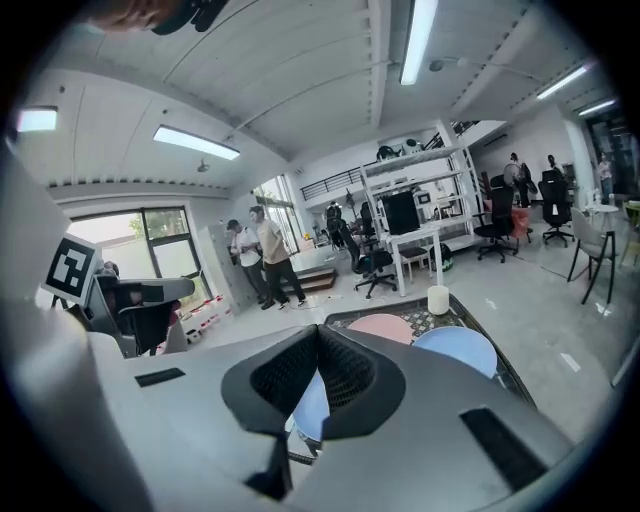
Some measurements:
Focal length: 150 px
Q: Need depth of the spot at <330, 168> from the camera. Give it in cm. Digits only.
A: 686.6
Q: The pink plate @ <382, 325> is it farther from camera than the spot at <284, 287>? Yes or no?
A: no
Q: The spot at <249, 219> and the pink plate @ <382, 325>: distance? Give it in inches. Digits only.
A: 173.0
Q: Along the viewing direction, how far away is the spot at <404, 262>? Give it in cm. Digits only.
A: 227.5
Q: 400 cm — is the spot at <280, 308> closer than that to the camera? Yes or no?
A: yes
